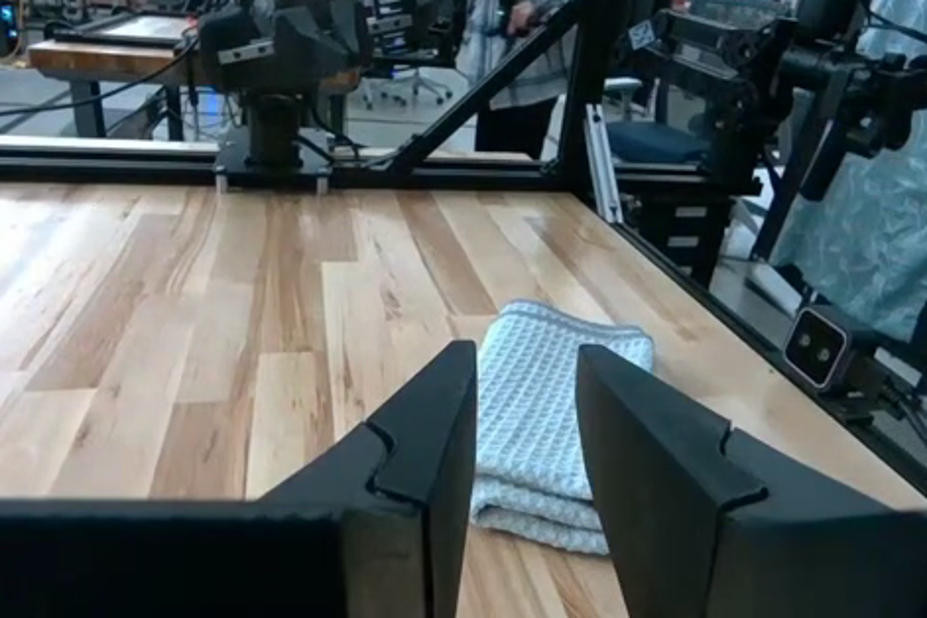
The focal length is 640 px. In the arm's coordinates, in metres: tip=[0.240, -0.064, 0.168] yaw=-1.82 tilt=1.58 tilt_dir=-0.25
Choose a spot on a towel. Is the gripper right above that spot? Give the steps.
Towel: pixel (557, 337)
Where the gripper would land: below the picture
Offset right in the picture ~ 0.057 m
Offset up in the picture ~ 0.286 m
Picture right, in the arm's axes = (cos(yaw), sin(yaw)) = (cos(-1.82), sin(-1.82)) = (-0.247, -0.969)
Picture up, in the arm's axes = (-sin(yaw), cos(yaw)) = (0.969, -0.247)
Move = offset right * picture right + offset up * picture up = 0.057 * (-0.247, -0.969) + 0.286 * (0.969, -0.247) = (0.263, -0.126) m
New position = tip + move = (0.240, -0.064) + (0.263, -0.126) = (0.503, -0.190) m
Length of the move = sqrt(0.263**2 + (-0.126)**2) = 0.292 m
Lined up (within 0.02 m)? 0.292 >= 0.02, so no
